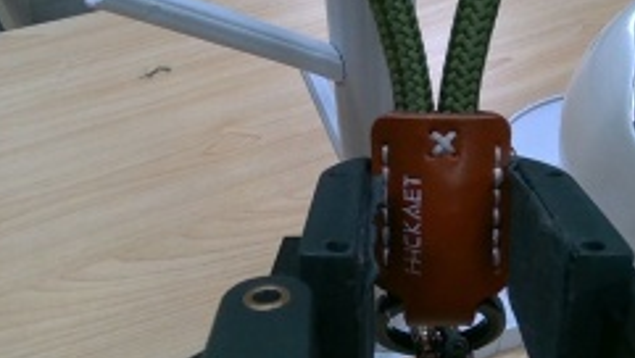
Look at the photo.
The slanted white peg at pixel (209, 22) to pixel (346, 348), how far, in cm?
~7.2 cm

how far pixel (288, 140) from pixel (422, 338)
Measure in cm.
~23.2 cm

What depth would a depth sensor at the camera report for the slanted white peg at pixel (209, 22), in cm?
~11.7 cm

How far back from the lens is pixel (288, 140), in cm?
~32.1 cm

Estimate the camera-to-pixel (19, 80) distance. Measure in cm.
~38.3 cm

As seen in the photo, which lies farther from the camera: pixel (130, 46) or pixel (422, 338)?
pixel (130, 46)

